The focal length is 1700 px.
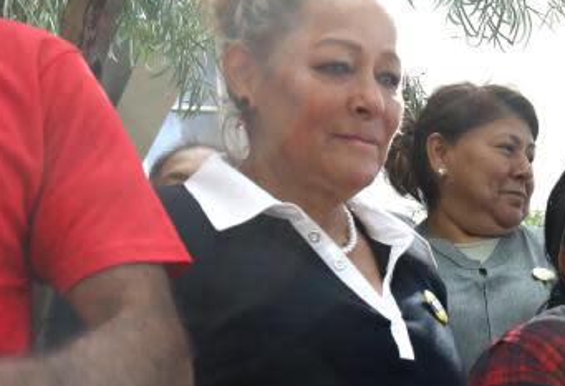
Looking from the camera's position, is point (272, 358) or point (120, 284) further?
point (272, 358)

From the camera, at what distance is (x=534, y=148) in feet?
12.3

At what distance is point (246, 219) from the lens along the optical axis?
2.31m

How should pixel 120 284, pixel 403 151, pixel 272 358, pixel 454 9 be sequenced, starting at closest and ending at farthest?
pixel 120 284 < pixel 272 358 < pixel 403 151 < pixel 454 9

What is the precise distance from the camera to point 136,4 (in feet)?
20.5

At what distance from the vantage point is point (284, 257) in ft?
7.56

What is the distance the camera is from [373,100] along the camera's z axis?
96.1 inches

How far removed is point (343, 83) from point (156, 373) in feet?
3.12

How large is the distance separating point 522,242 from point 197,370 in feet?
5.02

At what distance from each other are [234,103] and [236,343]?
1.68 ft

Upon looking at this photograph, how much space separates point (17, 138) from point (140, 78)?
11148mm

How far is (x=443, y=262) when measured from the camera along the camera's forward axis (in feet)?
11.4

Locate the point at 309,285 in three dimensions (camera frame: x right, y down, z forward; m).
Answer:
(0.03, 0.12, 2.28)

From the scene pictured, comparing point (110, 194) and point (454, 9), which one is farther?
point (454, 9)

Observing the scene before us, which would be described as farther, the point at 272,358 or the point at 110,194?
the point at 272,358

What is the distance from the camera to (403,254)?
2.54m

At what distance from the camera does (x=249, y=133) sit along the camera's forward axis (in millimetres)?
2546

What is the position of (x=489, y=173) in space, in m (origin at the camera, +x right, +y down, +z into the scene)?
(0.43, -0.04, 3.60)

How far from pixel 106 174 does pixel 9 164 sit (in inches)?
3.9

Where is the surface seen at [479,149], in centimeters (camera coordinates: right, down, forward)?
(42, -9, 362)

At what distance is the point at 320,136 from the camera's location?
96.0 inches

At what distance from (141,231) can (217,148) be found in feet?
4.19

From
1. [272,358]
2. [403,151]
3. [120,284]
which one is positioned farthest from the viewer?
[403,151]
